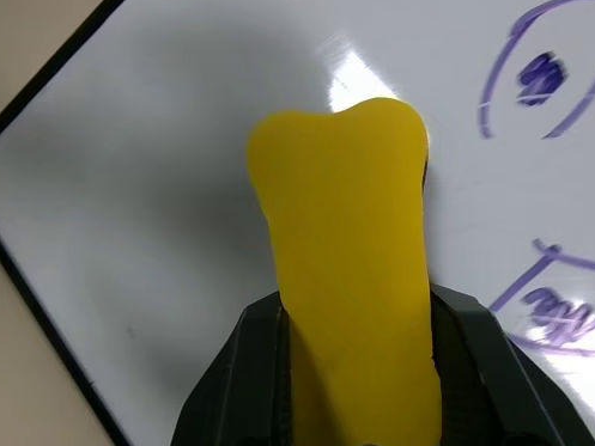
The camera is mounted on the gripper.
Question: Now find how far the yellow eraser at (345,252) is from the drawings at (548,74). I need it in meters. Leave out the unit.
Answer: 0.06

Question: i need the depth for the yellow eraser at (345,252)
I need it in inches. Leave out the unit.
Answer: 3

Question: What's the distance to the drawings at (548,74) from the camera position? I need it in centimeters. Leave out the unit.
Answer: 10

